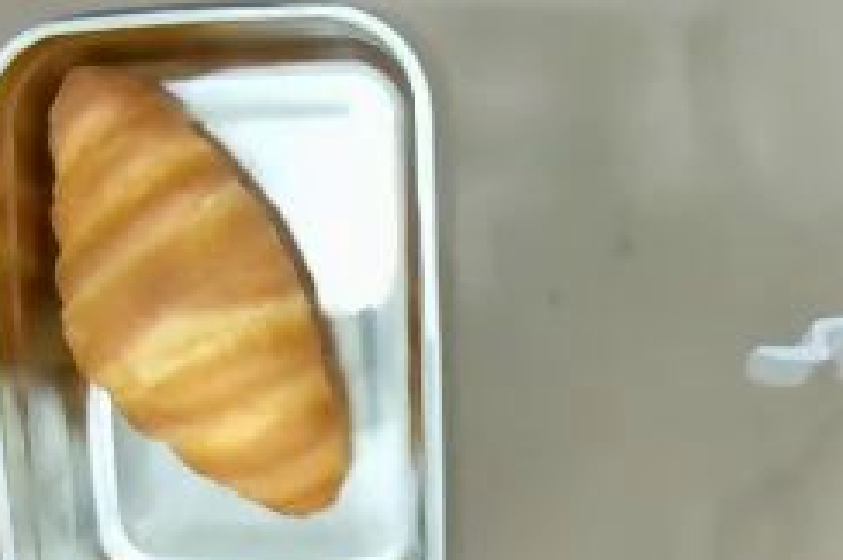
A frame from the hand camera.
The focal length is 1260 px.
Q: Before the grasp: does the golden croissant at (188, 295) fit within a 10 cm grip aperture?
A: yes
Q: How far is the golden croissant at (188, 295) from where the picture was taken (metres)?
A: 0.335
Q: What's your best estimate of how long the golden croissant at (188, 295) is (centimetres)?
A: 13.6
